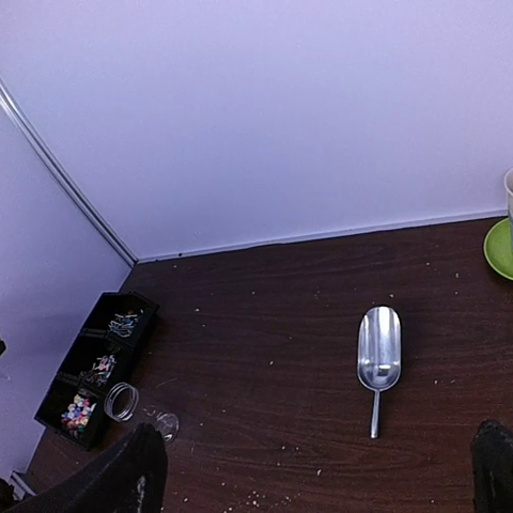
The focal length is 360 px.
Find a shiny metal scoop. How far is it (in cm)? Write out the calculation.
Pixel: (381, 325)
Opposite edges: (358, 371), (400, 371)
Span in the image = 400 − 358 = 42 px
True span ≈ 5.5 cm
Depth = focal length × true span / span in the image = 360 × 5.5 / 42 = 47.1 cm
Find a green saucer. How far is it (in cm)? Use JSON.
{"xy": [499, 255], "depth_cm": 53.2}
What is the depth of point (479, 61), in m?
0.44
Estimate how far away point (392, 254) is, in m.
0.64
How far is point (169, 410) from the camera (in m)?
0.58
